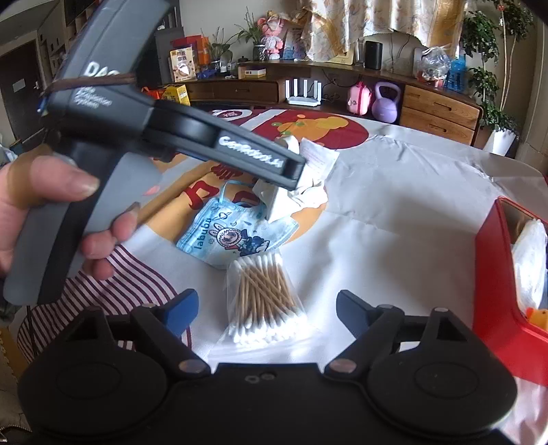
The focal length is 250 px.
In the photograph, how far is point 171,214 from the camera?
0.941 ft

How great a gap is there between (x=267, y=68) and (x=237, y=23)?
0.60 metres

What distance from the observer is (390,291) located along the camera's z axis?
7.93 inches

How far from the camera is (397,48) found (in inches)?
48.93

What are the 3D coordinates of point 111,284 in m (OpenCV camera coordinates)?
(-0.156, 0.051, 0.215)

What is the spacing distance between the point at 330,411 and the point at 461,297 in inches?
8.81

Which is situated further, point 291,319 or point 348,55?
point 348,55

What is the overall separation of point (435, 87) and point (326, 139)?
1.37 metres

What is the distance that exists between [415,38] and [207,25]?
1740 mm

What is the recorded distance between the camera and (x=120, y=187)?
0.13 metres

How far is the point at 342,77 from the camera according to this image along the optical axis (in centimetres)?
155.6

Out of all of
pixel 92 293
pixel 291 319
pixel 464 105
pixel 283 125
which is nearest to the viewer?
pixel 291 319

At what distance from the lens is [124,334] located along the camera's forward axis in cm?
7.9

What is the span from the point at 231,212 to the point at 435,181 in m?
0.31

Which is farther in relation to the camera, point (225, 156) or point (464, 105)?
point (464, 105)

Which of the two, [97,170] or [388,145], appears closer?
[97,170]

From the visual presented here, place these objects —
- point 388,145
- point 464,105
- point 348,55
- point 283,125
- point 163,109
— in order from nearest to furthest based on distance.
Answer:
1. point 163,109
2. point 388,145
3. point 283,125
4. point 464,105
5. point 348,55

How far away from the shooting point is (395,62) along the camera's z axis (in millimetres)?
1331

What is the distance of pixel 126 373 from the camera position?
1.87 inches

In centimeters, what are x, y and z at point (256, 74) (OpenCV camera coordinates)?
(-9.0, -115.2, 159.3)

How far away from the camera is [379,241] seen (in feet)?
0.80

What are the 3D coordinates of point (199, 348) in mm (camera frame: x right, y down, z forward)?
(-52, 87, 173)

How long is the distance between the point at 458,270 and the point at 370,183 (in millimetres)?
168
